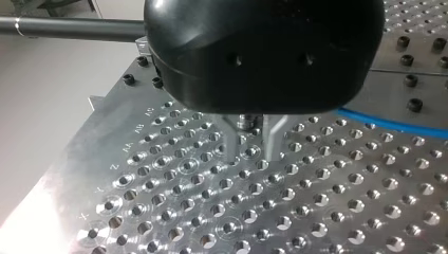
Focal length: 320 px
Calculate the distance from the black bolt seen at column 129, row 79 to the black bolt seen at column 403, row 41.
25.7 centimeters

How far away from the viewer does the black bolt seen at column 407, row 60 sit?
27.9 centimeters

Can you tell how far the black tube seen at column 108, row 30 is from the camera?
45.1 centimeters

